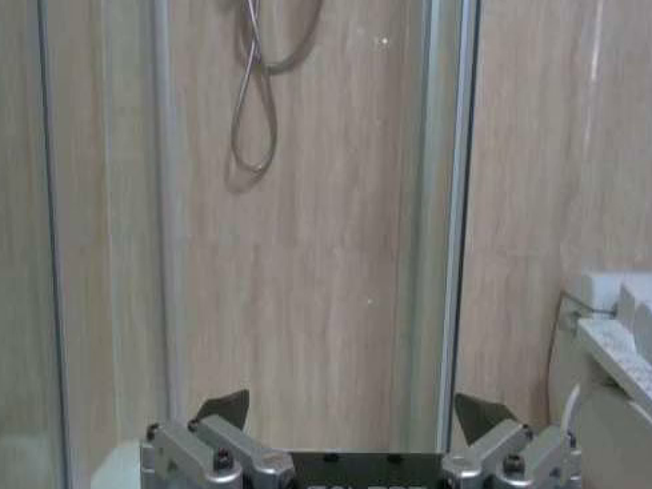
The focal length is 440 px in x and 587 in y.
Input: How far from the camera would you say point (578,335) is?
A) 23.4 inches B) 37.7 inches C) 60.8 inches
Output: B
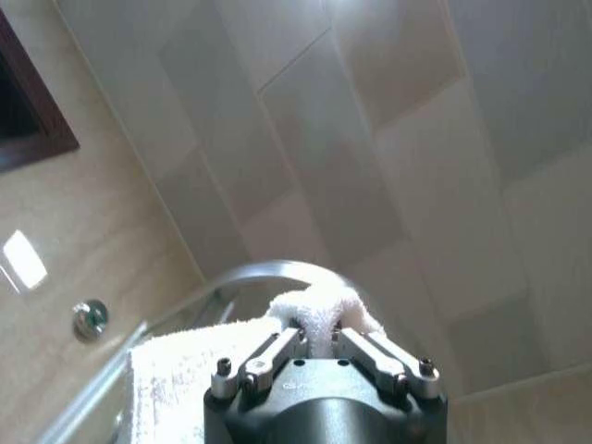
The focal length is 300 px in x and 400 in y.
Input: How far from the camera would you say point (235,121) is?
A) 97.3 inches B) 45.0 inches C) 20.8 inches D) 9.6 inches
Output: B
